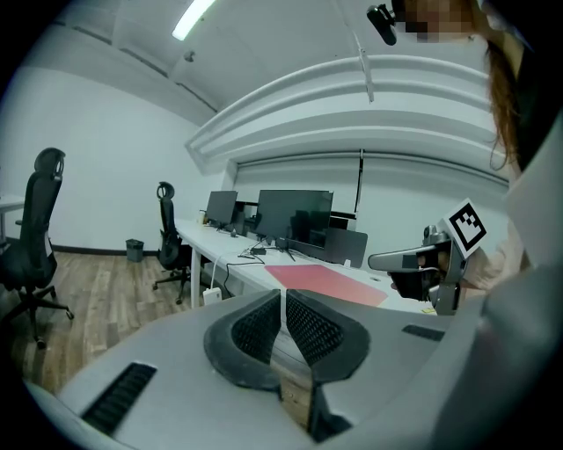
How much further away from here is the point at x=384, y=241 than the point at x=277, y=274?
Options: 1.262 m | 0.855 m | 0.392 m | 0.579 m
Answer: 0.392 m
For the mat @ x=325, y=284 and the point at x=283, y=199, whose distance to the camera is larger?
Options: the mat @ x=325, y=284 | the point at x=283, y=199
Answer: the point at x=283, y=199
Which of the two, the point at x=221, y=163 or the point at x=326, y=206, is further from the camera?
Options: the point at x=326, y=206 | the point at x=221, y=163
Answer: the point at x=221, y=163
